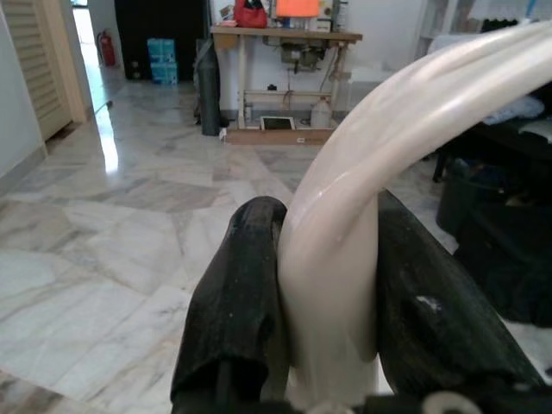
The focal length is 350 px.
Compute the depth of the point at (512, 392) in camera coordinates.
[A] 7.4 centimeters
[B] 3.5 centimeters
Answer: [A] 7.4 centimeters
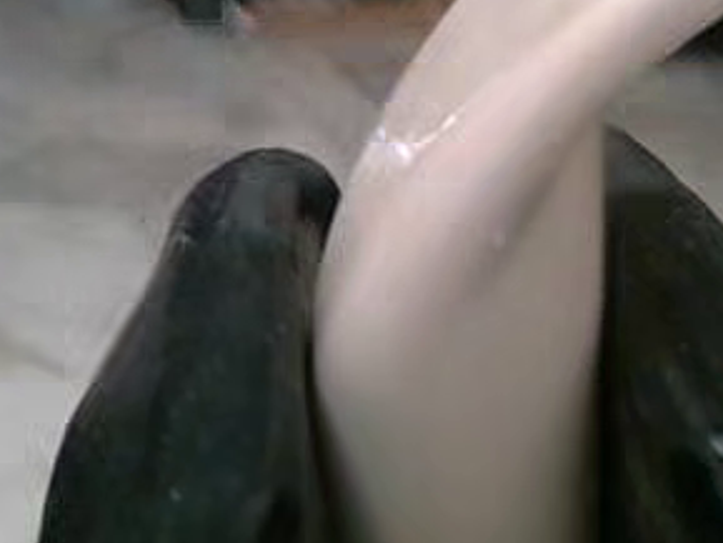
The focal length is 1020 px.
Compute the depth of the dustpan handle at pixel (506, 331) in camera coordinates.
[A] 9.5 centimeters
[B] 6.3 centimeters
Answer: [B] 6.3 centimeters
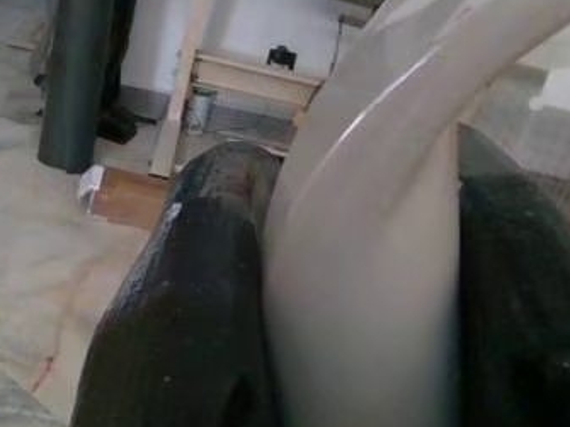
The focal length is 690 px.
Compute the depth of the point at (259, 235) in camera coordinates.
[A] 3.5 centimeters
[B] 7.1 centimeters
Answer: [B] 7.1 centimeters
